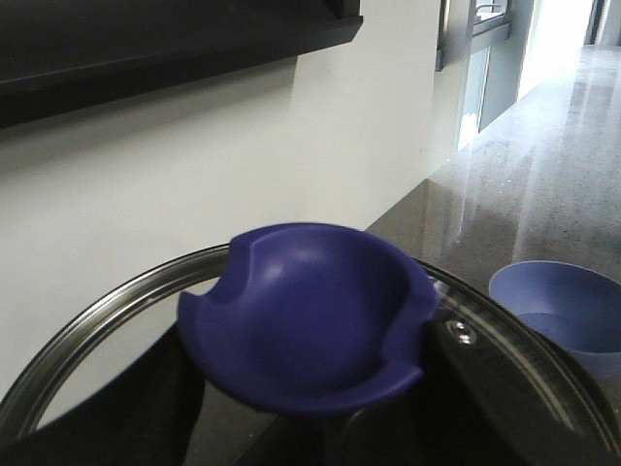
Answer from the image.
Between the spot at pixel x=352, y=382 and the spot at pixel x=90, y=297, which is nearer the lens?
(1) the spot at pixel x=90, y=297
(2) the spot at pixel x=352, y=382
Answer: 2
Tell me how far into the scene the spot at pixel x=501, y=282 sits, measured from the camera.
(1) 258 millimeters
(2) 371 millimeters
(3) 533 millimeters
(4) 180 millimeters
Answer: 3
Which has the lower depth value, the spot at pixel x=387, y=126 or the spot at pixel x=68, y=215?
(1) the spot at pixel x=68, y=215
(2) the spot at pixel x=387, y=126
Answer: 1
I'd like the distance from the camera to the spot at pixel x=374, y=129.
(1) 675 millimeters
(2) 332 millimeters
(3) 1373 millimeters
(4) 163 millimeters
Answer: 1
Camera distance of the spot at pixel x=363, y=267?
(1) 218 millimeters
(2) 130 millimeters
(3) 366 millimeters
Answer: 2
